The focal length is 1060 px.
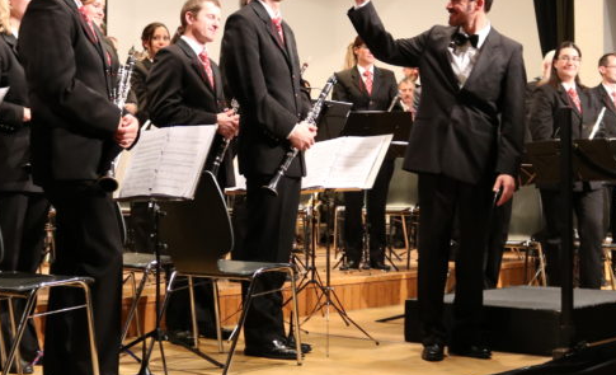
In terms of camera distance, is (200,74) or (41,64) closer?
(41,64)

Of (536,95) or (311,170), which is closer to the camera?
(311,170)

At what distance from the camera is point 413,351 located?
194 inches

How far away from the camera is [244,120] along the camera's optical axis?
4.53 metres

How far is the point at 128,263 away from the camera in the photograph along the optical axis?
4.34 m

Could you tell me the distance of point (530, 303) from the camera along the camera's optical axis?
198 inches

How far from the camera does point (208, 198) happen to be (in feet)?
13.8

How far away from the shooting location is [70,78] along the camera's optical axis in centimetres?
348

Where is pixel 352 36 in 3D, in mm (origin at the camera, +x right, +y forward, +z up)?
(489, 11801, 1678)

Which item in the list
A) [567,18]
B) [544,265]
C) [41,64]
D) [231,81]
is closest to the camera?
[41,64]

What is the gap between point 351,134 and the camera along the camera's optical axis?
601 cm

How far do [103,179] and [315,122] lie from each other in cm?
175

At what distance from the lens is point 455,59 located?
466cm

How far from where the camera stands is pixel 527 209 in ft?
23.8

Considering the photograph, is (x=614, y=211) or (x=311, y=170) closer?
(x=311, y=170)

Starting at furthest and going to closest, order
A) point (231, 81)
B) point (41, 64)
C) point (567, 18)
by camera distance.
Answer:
point (567, 18) → point (231, 81) → point (41, 64)

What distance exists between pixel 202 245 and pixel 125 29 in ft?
22.6

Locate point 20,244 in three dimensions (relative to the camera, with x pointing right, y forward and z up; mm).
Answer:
(-1159, 4190, -233)

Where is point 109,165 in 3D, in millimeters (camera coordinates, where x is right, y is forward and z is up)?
(-691, 3644, 75)

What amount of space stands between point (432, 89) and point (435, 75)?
0.20ft

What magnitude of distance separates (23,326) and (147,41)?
4.43 metres

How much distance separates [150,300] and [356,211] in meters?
2.41

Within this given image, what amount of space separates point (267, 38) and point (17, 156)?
1.17 meters
